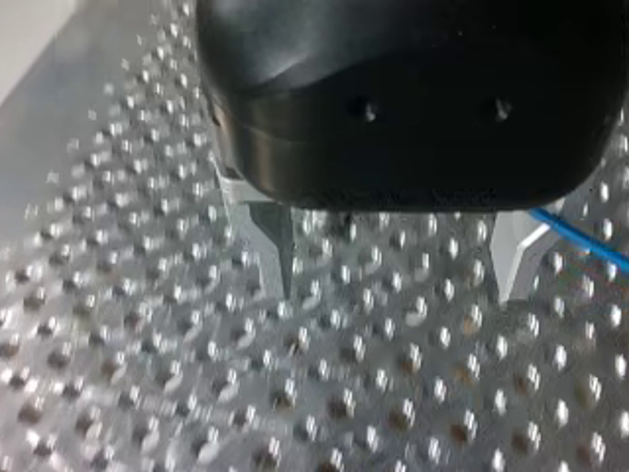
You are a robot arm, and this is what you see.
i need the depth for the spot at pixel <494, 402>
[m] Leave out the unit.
0.195
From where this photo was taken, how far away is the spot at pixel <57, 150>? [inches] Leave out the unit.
11.1
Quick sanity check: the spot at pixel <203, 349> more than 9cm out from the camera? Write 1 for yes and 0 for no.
1
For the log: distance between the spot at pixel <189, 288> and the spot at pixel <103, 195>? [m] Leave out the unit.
0.065
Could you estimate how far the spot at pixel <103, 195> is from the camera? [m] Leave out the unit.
0.263
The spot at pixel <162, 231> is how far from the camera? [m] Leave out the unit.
0.249
